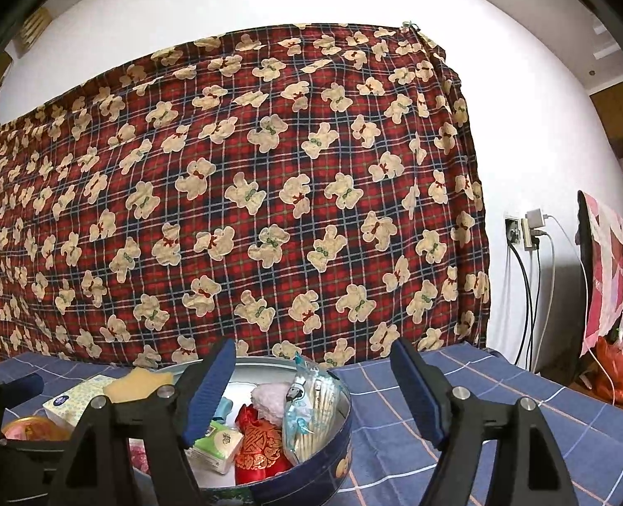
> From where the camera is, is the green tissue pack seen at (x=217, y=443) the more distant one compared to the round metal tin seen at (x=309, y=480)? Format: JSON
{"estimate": true}
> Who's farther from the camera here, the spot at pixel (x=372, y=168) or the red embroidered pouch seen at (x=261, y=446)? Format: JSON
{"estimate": "spot at pixel (x=372, y=168)"}
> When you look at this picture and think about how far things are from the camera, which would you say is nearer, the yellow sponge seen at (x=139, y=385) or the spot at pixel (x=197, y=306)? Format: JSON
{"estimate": "yellow sponge seen at (x=139, y=385)"}
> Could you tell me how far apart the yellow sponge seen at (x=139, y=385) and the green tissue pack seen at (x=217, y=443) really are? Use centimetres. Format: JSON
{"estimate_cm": 9.7}
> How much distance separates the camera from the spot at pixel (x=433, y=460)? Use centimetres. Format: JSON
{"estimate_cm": 17.1}
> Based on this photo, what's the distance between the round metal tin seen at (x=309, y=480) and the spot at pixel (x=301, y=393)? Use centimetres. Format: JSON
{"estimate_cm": 8.3}
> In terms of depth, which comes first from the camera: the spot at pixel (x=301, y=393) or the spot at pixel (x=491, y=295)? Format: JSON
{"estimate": "spot at pixel (x=301, y=393)"}
